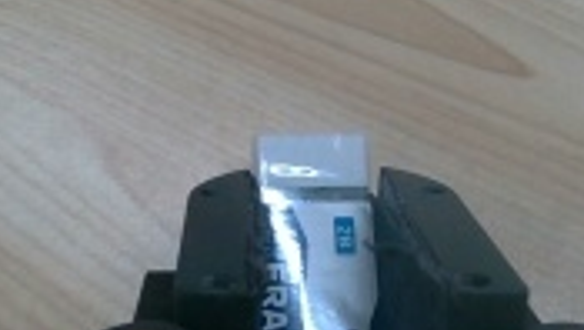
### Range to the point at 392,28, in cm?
13.6 cm

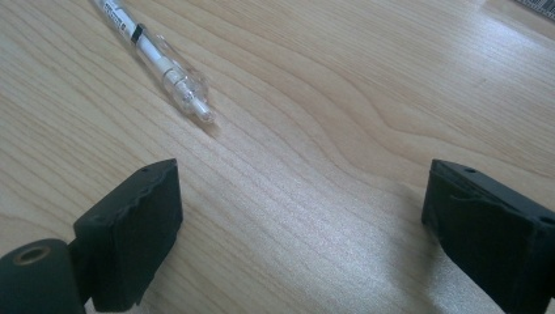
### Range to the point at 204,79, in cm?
12.7 cm

